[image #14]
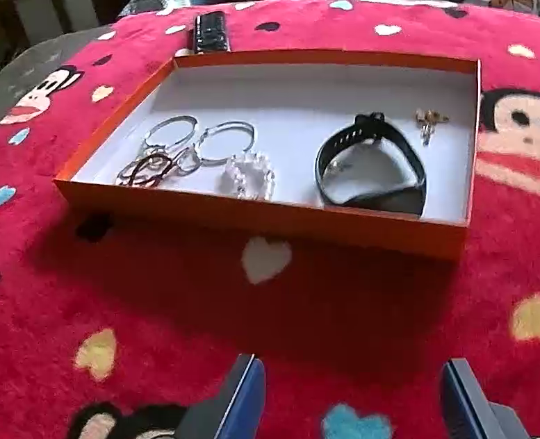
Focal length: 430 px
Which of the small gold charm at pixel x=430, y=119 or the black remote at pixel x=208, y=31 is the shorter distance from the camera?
The nearer one is the small gold charm.
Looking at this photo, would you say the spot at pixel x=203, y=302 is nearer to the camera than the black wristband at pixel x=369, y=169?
Yes
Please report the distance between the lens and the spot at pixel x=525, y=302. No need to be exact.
Roughly 186 mm.
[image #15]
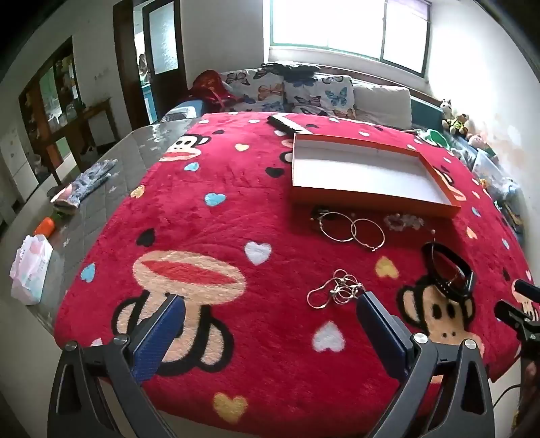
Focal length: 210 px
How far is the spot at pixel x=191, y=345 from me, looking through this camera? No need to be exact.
It's roughly 160 mm from the lens.
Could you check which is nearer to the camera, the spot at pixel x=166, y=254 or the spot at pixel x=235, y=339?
It looks like the spot at pixel x=235, y=339 is nearer.
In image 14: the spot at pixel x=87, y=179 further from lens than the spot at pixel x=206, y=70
No
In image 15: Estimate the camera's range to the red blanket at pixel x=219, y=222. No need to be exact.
259 mm from the camera.
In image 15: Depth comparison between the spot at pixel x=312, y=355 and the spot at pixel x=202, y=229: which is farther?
The spot at pixel x=202, y=229 is further away.
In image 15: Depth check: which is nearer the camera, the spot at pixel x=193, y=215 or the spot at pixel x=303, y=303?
The closer one is the spot at pixel x=303, y=303.
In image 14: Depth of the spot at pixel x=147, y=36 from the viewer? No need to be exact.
It's 575 mm away.
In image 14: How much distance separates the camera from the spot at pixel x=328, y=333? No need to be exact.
About 201 mm from the camera.
